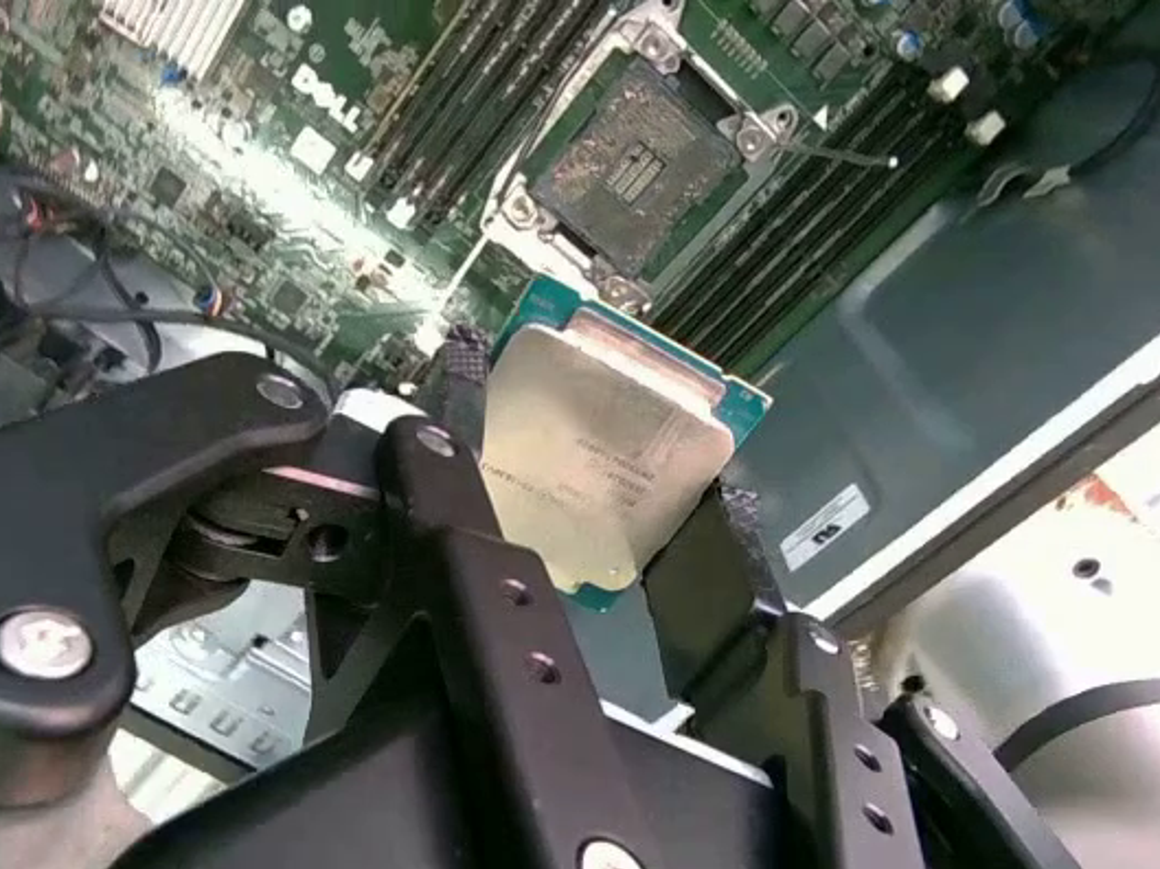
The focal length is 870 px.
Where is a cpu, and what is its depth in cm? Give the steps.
Location: (599, 470)
Opposite edges: (486, 384), (692, 510)
Size in the image = √((692 - 486)² + (510 - 384)²) = 241 px
Real size ≈ 4.2 cm
Distance = focal length · real size / size in the image = 870 · 4.2 / 241 = 15.2 cm
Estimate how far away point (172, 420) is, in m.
0.09
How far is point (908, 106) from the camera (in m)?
0.30
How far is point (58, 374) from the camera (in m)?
0.29
